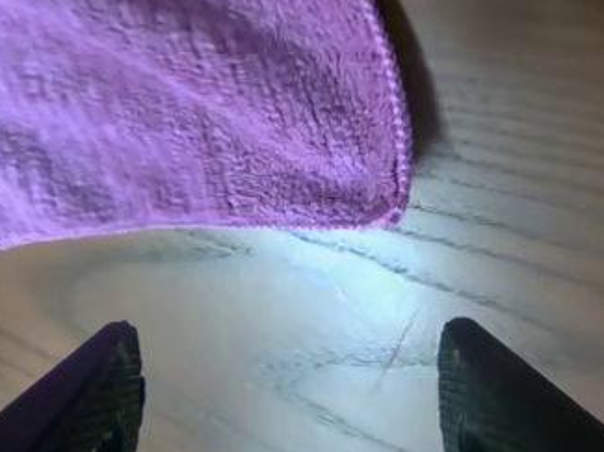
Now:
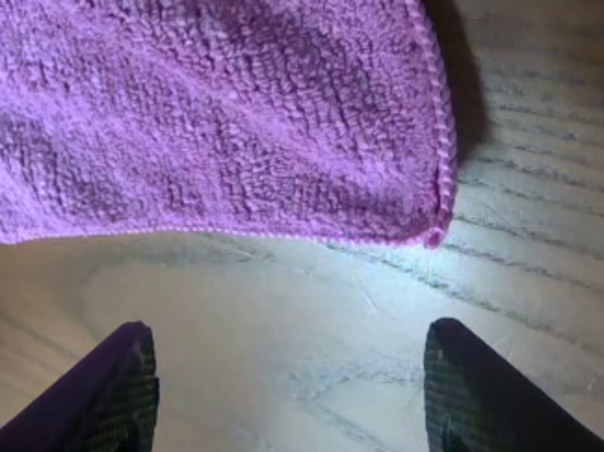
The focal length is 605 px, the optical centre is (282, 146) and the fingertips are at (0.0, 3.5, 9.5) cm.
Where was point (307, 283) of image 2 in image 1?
[281, 274]
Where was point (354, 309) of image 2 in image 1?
[324, 296]
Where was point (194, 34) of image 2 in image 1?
[186, 45]
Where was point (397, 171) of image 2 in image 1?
[361, 164]
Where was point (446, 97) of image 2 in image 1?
[402, 97]
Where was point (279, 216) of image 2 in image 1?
[258, 210]
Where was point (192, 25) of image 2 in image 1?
[184, 37]
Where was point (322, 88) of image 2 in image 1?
[297, 92]
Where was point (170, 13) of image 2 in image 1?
[164, 28]
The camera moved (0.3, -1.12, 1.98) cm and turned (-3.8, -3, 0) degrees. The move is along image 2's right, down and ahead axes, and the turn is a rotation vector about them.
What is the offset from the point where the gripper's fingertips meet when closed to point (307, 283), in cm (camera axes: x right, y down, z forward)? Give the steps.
Match in image 1: (281, 274)
Lens distortion: small
Without the rotation = (281, 274) rotated by (3.8, 3, 0) degrees = (313, 233)
Shift in y = 233 - 283 = -50 px
Pixels from centre = 233 - 146 = 87 px
Depth = (focal length · move down - pixels from centre · move ahead) / shift = (605 · (-1.12) - 87 · 1.98) / (-50) = (-677.6 - 172.26) / (-50) = -849.86 / (-50) = 17.0 cm
Right of the camera = (x - centre x) · depth / focal length = (307 - 282) · 17.0 / 605 = 0.7 cm
Down from the camera = (y - centre y) · depth / focal length = (283 - 146) · 17.0 / 605 = 3.8 cm
Offset = (right, down, depth) - fingertips = (0.7, 3.8, 17.0) - (0.0, 3.5, 9.5) = (0.7, 0.3, 7.5) cm
Between the fingers? no
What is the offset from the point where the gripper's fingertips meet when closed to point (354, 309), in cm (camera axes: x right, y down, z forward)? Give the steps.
Match in image 1: (324, 296)
Lens distortion: small
Without the rotation = (324, 296) rotated by (3.8, 3, 0) degrees = (355, 255)
Shift in y = 255 - 309 = -54 px
Pixels from centre = 255 - 146 = 109 px
Depth = (focal length · move down - pixels from centre · move ahead) / shift = (605 · (-1.12) - 109 · 1.98) / (-54) = (-677.6 - 215.82) / (-54) = -893.42 / (-54) = 16.5 cm
Right of the camera = (x - centre x) · depth / focal length = (354 - 282) · 16.5 / 605 = 2.0 cm
Down from the camera = (y - centre y) · depth / focal length = (309 - 146) · 16.5 / 605 = 4.4 cm
Offset = (right, down, depth) - fingertips = (2.0, 4.4, 16.5) - (0.0, 3.5, 9.5) = (2.0, 0.9, 7.0) cm
Between the fingers? no
